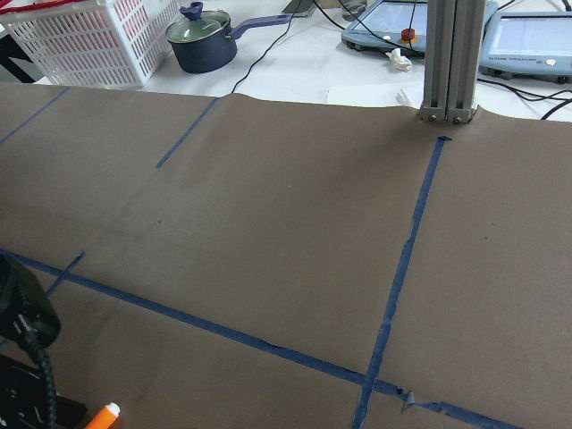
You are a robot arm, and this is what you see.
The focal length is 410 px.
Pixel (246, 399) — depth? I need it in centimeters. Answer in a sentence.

In this image, the depth of pixel (246, 399) is roughly 37.6 cm.

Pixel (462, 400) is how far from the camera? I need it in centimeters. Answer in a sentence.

The distance between the lens and pixel (462, 400) is 33.9 cm.

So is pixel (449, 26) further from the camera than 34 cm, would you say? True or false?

True.

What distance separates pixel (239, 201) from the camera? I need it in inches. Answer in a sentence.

Pixel (239, 201) lies at roughly 21.9 in from the camera.

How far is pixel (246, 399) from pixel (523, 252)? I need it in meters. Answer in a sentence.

The distance of pixel (246, 399) from pixel (523, 252) is about 0.309 m.

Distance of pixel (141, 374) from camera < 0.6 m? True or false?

True.

